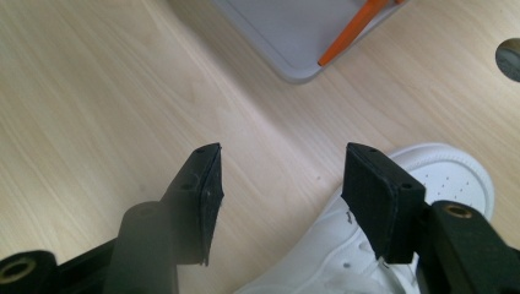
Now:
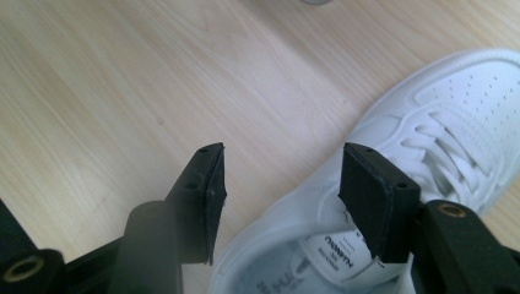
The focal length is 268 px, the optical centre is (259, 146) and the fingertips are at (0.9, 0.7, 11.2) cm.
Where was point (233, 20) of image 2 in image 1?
[218, 94]
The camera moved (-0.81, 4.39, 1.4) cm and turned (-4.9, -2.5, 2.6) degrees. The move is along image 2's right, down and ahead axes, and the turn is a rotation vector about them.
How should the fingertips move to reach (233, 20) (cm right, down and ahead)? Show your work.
Same point in image 1: (218, 94)
Lens distortion: small
Corrected for the turn = (218, 94) rotated by (4.9, 2.5, -2.6) degrees = (226, 72)
Shift in y = 72 - 20 = 52 px
Pixels from centre = 72 - 146 = -74 px
Depth = (focal length * move down - pixels from centre * move ahead) / shift = (268 * 4.39 - (-74) * 1.4) / 52 = (1176.52 - (-103.6)) / 52 = 1280.12 / 52 = 24.6 cm
Right of the camera = (x - centre x) * depth / focal length = (233 - 259) * 24.6 / 268 = -2.4 cm
Down from the camera = (y - centre y) * depth / focal length = (20 - 146) * 24.6 / 268 = -11.6 cm
Offset = (right, down, depth) - fingertips = (-2.4, -11.6, 24.6) - (0.9, 0.7, 11.2) = (-3.3, -12.3, 13.4) cm
Between the fingers? no
